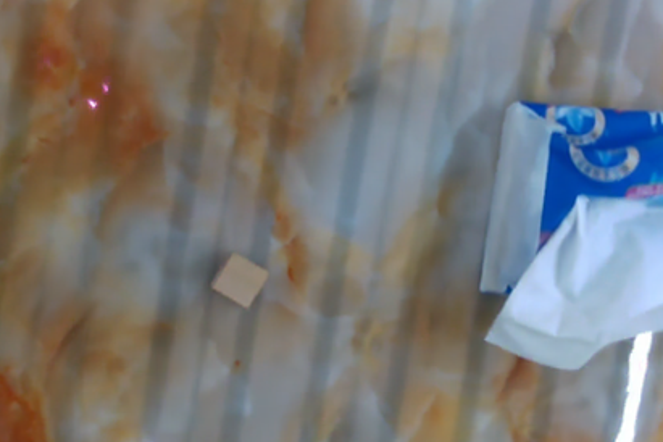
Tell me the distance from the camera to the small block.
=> It's about 0.341m away.
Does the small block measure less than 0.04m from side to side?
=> yes
